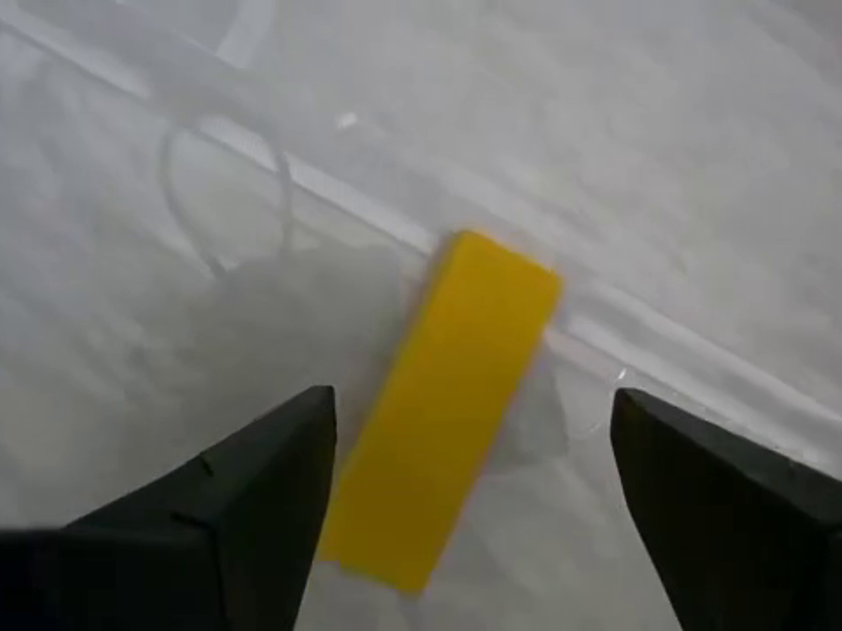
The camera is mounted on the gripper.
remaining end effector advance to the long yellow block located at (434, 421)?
Approximately 0.012 m
